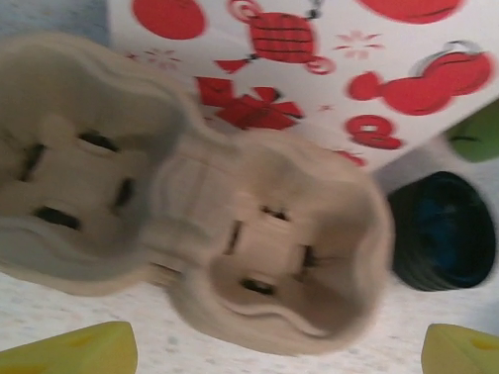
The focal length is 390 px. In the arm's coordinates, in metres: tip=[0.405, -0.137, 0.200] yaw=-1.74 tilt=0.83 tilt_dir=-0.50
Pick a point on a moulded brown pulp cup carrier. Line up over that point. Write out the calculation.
Moulded brown pulp cup carrier: at (96, 179)
Spot straight below the gripper: (214, 331)
Offset right in the image ~ -0.061 m
Offset up in the image ~ 0.074 m
Image right, in the arm's axes = (cos(yaw), sin(yaw)) = (cos(-1.74), sin(-1.74)) = (-0.168, -0.986)
Image up, in the arm's axes = (-sin(yaw), cos(yaw)) = (0.986, -0.168)
Move = offset right * image right + offset up * image up = -0.061 * (-0.168, -0.986) + 0.074 * (0.986, -0.168) = (0.083, 0.048) m
Target = tip + move = (0.405, -0.137) + (0.083, 0.048) = (0.488, -0.089) m
Distance to move = sqrt(0.083**2 + 0.048**2) = 0.096 m
Lined up before moving (within 0.02 m)? 0.096 >= 0.02, so no
